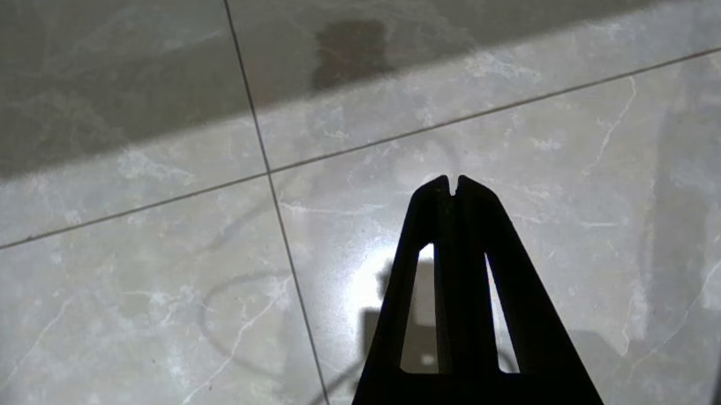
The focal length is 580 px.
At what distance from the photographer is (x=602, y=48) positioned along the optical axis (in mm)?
683

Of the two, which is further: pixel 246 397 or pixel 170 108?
pixel 170 108

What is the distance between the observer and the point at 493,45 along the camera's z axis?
0.694 m

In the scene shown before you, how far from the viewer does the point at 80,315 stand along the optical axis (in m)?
0.672

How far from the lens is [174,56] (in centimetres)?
72.2

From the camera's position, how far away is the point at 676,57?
0.673 metres

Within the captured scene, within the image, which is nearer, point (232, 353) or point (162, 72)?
point (232, 353)

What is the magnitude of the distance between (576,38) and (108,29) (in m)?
0.568

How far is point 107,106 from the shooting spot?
716 mm

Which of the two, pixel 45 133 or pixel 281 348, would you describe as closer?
pixel 281 348

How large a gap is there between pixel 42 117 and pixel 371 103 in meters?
0.391

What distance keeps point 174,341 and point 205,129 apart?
0.247 meters

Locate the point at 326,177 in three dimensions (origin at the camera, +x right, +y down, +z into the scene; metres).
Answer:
(-0.040, -0.028, 0.679)

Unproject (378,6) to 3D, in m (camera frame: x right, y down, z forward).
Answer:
(0.022, -0.238, 0.715)

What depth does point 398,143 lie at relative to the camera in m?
0.681

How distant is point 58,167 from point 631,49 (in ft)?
2.277

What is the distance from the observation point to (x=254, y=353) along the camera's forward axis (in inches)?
25.50

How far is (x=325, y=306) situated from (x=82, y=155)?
338 millimetres

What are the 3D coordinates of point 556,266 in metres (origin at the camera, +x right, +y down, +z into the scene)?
(0.222, 0.073, 0.639)

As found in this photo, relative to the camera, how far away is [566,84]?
0.678 meters

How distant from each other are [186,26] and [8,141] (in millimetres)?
250
